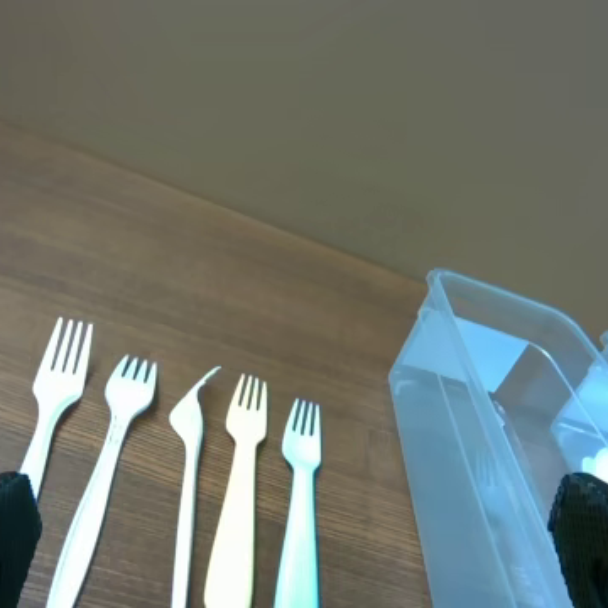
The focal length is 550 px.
The Euclidean distance from the gripper fingertips to the white plastic fork at (59, 377) is 0.268 m.
